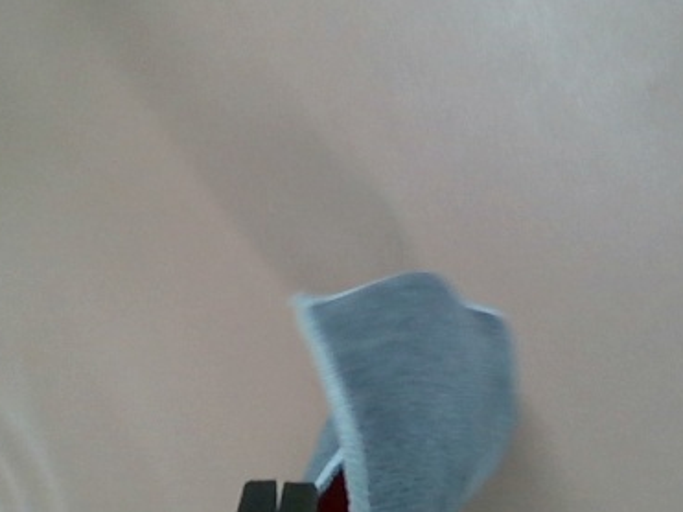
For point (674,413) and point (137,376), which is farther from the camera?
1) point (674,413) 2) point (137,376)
2) point (137,376)
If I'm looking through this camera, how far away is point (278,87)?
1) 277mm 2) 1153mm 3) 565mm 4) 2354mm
3) 565mm
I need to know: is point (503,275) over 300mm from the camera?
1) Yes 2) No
1) Yes
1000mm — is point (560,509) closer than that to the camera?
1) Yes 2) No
1) Yes
